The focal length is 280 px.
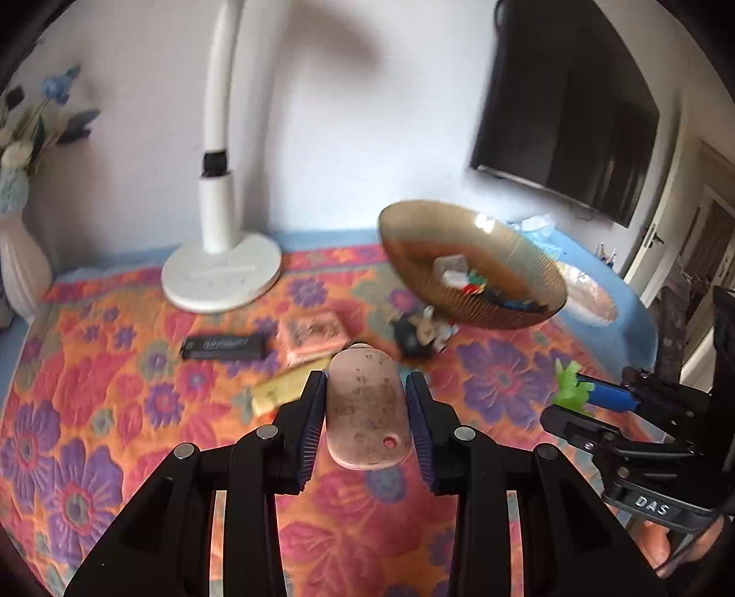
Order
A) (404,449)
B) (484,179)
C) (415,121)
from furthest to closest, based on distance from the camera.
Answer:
(484,179) > (415,121) > (404,449)

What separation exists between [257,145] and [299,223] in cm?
15.0

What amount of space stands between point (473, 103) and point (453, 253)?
289 millimetres

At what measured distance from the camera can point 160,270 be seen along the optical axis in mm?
296

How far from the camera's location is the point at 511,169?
0.383 meters

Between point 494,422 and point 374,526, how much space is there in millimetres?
140

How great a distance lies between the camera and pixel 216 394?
0.660 feet

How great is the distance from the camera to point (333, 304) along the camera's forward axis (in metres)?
0.312

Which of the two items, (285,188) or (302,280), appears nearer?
(302,280)

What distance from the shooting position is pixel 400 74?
0.318 m

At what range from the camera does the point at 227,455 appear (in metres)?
0.071

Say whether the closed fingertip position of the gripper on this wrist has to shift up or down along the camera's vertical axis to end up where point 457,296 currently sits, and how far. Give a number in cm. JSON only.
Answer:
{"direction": "up", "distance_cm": 4.4}

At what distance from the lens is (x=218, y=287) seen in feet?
0.917

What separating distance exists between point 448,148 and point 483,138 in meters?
0.107

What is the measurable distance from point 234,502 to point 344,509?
14.0 cm

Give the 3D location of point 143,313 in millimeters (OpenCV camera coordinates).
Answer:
(-243, 7, 241)

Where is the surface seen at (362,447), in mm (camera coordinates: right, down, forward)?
(-1, 55, 100)

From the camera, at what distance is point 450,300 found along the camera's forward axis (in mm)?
255

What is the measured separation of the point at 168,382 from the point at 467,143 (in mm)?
571

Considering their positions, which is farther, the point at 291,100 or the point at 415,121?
the point at 415,121

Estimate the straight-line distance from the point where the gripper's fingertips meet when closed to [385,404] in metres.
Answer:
0.020

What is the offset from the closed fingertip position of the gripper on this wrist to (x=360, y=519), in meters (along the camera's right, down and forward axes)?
(-0.002, 0.107, 0.018)

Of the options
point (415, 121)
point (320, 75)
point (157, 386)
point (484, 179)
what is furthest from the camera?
point (484, 179)

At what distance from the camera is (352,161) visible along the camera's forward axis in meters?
0.401

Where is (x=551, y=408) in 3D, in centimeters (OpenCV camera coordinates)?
(11.0, 5.9, 13.1)

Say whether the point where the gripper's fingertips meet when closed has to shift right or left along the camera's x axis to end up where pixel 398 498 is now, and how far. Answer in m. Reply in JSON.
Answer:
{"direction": "right", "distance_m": 0.025}
